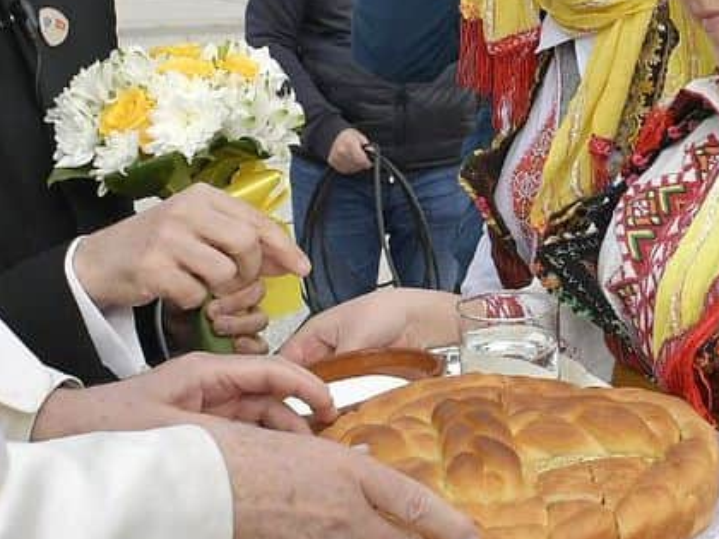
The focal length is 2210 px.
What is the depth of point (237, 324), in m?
1.779
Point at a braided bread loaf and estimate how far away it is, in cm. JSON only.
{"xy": [546, 466], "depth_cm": 143.4}
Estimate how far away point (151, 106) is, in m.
1.775
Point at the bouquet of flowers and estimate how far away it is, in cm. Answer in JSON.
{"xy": [184, 130], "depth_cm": 175.0}
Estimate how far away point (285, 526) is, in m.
1.292
